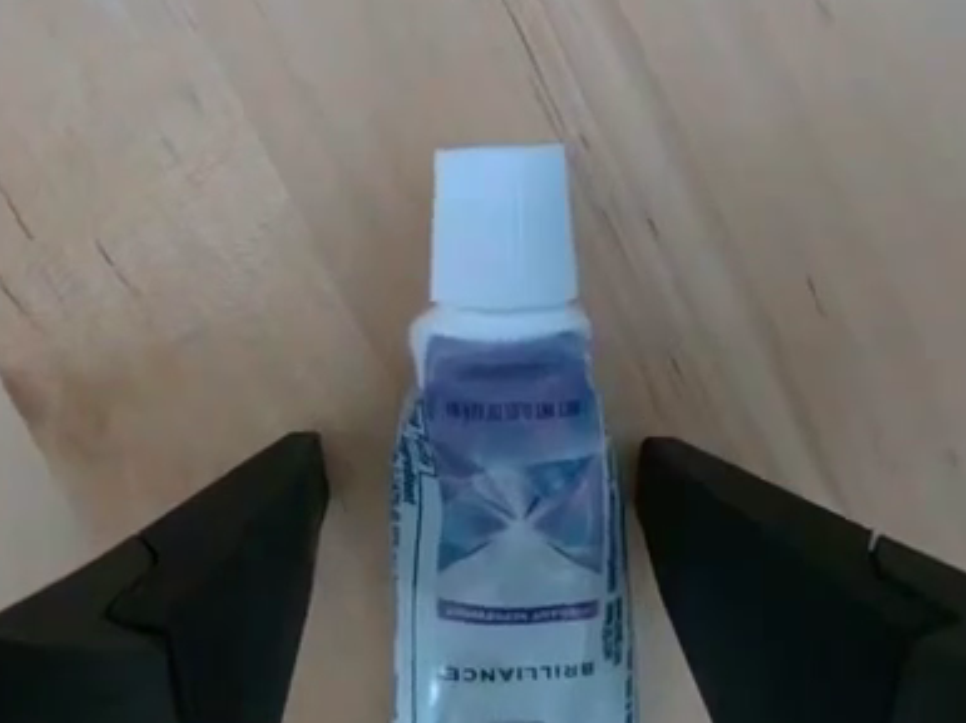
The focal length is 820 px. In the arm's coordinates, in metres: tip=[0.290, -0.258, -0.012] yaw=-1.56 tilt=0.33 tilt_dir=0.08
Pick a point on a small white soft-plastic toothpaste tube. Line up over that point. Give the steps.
Small white soft-plastic toothpaste tube: at (513, 641)
Going straight down, the gripper lands at: (485, 478)
Error right in the image ≈ 0.002 m
Error up in the image ≈ -0.012 m
Image right, in the arm's axes = (cos(yaw), sin(yaw)) = (cos(-1.56), sin(-1.56)) = (0.011, -1.000)
Image up, in the arm's axes = (-sin(yaw), cos(yaw)) = (1.000, 0.011)
Move = error right × image right + error up × image up = 0.002 × (0.011, -1.000) + (-0.012) × (1.000, 0.011) = (-0.012, -0.002) m
Target = tip + move = (0.290, -0.258) + (-0.012, -0.002) = (0.278, -0.260) m
Length of the move = √((-0.012)² + (-0.002)²) = 0.012 m
Lined up before the move (within 0.02 m)? 0.012 < 0.02, so yes
